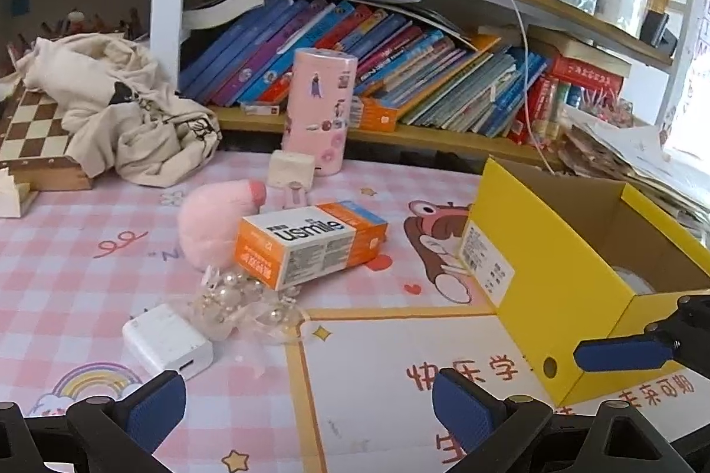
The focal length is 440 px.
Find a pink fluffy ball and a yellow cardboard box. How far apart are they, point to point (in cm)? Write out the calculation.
Pink fluffy ball: pixel (209, 222), depth: about 35.4 cm
Yellow cardboard box: pixel (533, 240), depth: about 34.5 cm
Gap in the image plane: about 27.5 cm
Depth gap = 35.4 - 34.5 = 0.9 cm
Distance = sqrt(gap in the image plane^2 + depth gap^2) = sqrt(27.5^2 + 0.9^2) = 27.5 cm
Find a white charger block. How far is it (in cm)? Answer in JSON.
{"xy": [168, 349], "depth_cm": 27.9}
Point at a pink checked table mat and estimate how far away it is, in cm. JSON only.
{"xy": [15, 275], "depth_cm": 34.9}
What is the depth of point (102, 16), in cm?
70.7
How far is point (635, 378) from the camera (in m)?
0.324
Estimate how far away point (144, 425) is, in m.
0.107
